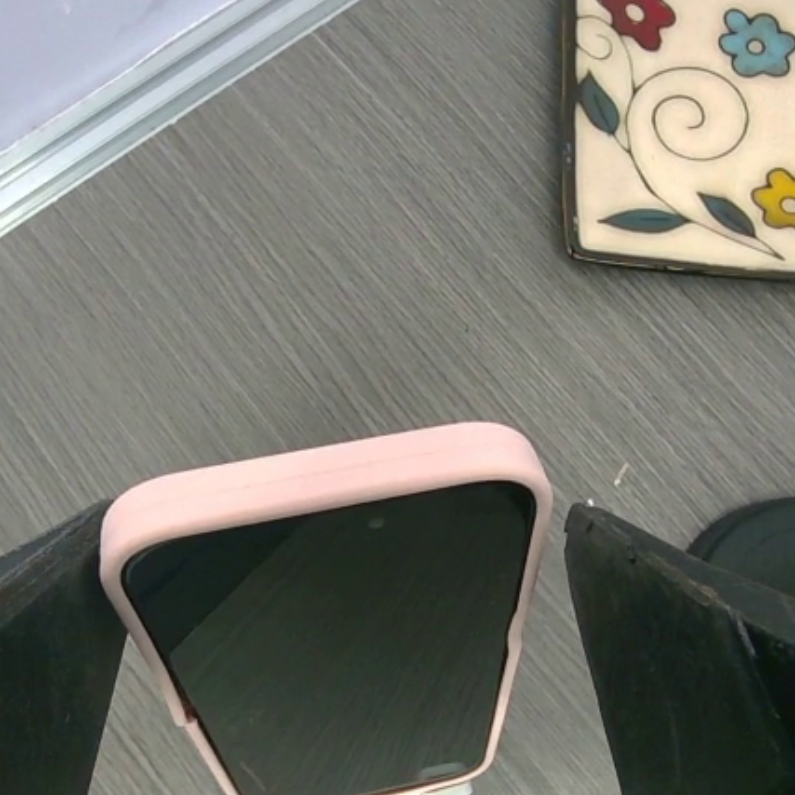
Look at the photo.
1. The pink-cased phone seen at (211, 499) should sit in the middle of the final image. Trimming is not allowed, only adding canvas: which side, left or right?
left
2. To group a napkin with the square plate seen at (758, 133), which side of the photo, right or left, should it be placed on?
right
